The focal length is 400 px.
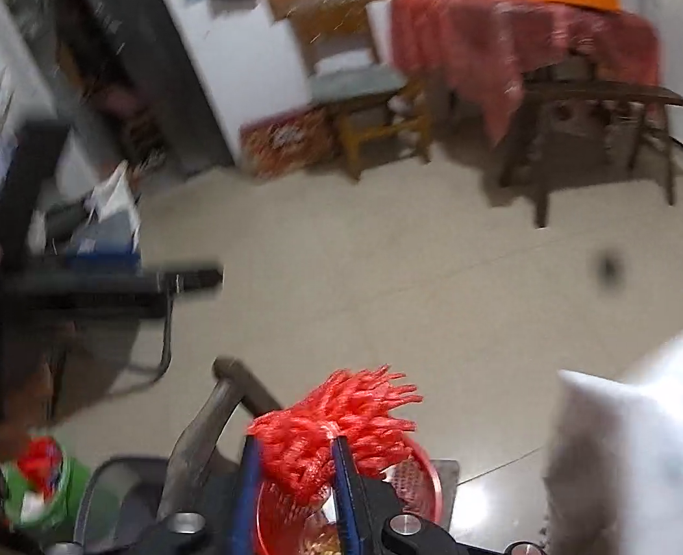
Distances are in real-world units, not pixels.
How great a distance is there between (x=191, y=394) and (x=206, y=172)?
5.118ft

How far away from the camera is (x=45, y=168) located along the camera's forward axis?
0.135 metres

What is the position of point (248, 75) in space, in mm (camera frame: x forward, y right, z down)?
(1724, -414, -995)

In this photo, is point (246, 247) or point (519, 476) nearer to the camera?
point (519, 476)

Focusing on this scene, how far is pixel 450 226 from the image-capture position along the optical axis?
4.569ft

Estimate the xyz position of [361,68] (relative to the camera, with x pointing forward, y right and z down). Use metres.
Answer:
(1.607, 0.108, -0.937)

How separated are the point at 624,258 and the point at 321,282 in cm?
107.3

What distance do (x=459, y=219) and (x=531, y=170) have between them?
460 mm

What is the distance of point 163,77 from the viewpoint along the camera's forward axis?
176.6 centimetres

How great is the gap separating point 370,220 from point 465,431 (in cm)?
88.7

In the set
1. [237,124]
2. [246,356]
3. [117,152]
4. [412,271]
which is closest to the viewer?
[246,356]

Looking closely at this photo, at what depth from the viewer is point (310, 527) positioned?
16.49 inches

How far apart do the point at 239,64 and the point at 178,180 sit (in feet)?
2.937

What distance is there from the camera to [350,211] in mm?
1580

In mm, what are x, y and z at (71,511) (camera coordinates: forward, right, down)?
(629, -605, 505)

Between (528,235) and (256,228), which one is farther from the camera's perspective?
(256,228)

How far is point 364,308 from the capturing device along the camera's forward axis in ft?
3.884

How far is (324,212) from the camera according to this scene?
5.265 ft

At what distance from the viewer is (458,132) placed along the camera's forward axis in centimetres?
195.1

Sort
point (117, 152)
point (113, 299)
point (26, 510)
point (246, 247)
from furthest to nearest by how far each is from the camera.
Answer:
point (117, 152)
point (246, 247)
point (26, 510)
point (113, 299)

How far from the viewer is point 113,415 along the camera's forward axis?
1050 mm

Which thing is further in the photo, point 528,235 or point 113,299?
point 528,235

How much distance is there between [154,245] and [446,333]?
138.7 centimetres
